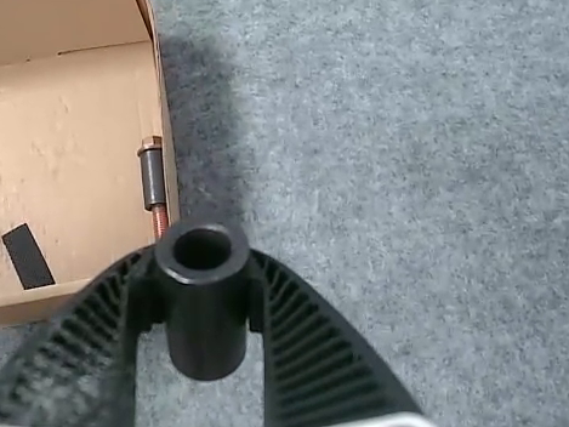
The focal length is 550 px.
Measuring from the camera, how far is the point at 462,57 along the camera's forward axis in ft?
1.17

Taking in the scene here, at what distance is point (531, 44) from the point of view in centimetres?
35.8

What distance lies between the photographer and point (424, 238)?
12.51 inches

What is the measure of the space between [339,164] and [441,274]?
85 mm

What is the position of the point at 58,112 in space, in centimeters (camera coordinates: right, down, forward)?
(-14.6, -6.5, 34.4)

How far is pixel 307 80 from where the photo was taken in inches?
13.90

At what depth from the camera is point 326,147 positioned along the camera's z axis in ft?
1.11

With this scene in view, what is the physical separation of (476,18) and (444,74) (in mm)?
47

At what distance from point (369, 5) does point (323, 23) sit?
0.109 feet

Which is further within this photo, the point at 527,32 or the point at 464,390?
the point at 527,32

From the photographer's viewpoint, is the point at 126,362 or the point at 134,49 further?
the point at 134,49

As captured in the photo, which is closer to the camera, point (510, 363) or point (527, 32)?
point (510, 363)

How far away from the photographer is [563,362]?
0.979 feet

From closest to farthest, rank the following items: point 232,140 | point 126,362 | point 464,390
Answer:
point 126,362 < point 464,390 < point 232,140

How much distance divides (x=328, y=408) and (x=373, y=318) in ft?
0.72

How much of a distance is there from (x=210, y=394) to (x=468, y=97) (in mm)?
233

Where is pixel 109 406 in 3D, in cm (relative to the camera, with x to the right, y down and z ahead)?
(-2.7, 3.0, 8.6)

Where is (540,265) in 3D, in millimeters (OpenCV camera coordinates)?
(137, 27, 312)

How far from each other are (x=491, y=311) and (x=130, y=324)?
242 millimetres

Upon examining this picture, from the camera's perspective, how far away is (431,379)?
0.30 metres

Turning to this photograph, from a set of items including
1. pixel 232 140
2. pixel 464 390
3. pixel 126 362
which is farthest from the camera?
pixel 232 140

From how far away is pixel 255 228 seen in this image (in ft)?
1.06

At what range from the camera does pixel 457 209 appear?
0.32 meters
